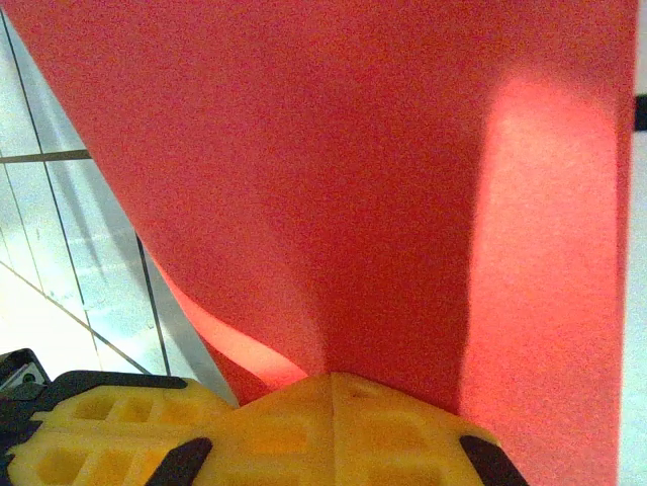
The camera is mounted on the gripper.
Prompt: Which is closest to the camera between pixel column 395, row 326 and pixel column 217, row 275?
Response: pixel column 395, row 326

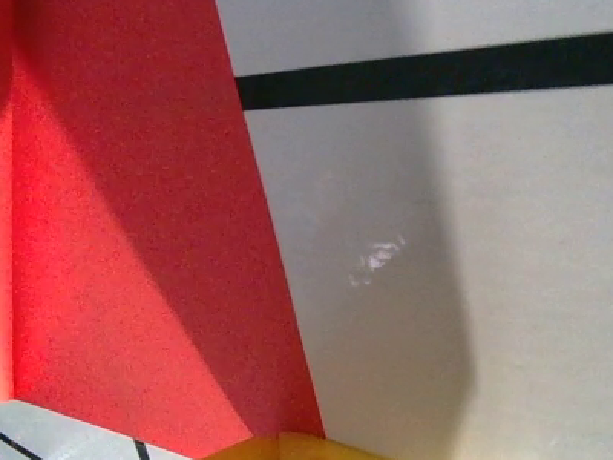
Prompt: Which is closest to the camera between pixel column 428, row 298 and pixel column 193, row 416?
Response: pixel column 428, row 298

